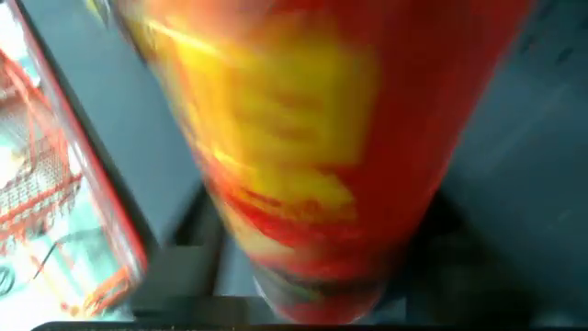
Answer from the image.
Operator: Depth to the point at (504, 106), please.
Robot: 22.7 centimetres or so.
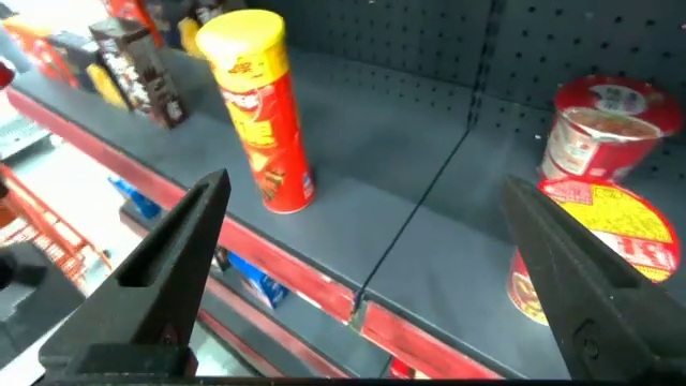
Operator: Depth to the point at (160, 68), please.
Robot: 49.6 centimetres or so.
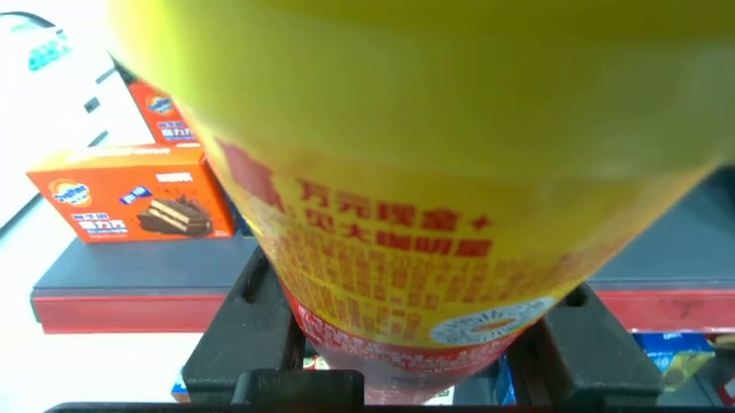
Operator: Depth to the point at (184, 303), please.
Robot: 35.2 centimetres or so.
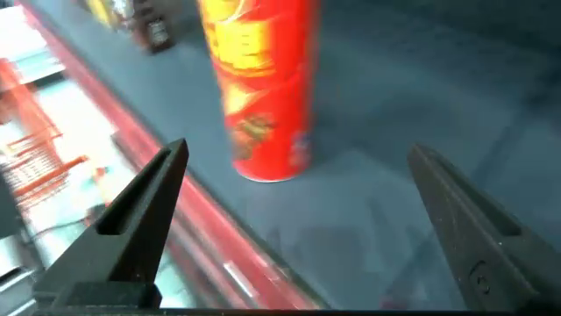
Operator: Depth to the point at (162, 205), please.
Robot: 9.5 centimetres or so.
